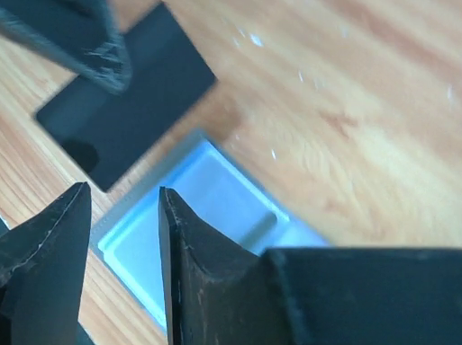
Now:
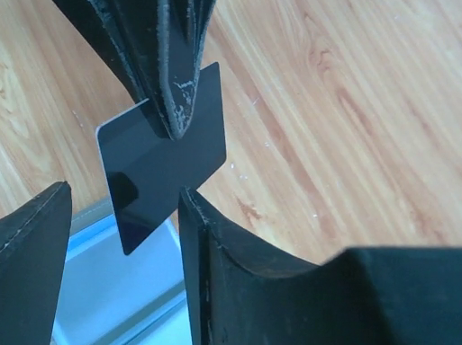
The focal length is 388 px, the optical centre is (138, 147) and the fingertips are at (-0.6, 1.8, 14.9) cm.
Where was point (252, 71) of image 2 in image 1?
out of view
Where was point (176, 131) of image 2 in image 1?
[111, 89]
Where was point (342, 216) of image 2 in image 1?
out of view
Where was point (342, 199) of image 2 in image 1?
out of view
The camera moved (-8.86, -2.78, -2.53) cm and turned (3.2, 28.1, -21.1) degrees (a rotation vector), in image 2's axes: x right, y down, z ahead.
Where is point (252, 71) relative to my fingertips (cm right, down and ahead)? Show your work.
In image 1: out of view, so can't triangulate
Depth by eye ≈ 33.1 cm
Right of the camera = (x - centre x) * depth / focal length = (252 - 138) * 33.1 / 388 = 9.7 cm
Down from the camera = (y - centre y) * depth / focal length = (71 - 147) * 33.1 / 388 = -6.5 cm
From the fingertips = (right, down, depth) - fingertips = (9.7, -6.5, 33.1) - (-0.6, 1.8, 14.9) = (10.3, -8.3, 18.2) cm
Would the fingertips close on that exact spot? no
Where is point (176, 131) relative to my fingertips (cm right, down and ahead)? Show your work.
In image 1: (111, 89)
Lens distortion: small
Without the rotation = (111, 89) rotated by (-3.2, -28.1, 21.1) degrees = (-74, 58)
Disparity in x = -74 - 176 = -250 px
Pixels from centre = -74 - 138 = -212 px
Depth = (focal length * move right - pixels from centre * move ahead) / disparity = (388 * (-8.86) - (-212) * (-2.53)) / (-250) = (-3437.68 - 536.36) / (-250) = -3974.04 / (-250) = 15.9 cm
Right of the camera = (x - centre x) * depth / focal length = (176 - 138) * 15.9 / 388 = 1.6 cm
Down from the camera = (y - centre y) * depth / focal length = (131 - 147) * 15.9 / 388 = -0.7 cm
From the fingertips = (right, down, depth) - fingertips = (1.6, -0.7, 15.9) - (-0.6, 1.8, 14.9) = (2.2, -2.5, 1.0) cm
Would the fingertips close on that exact spot? no
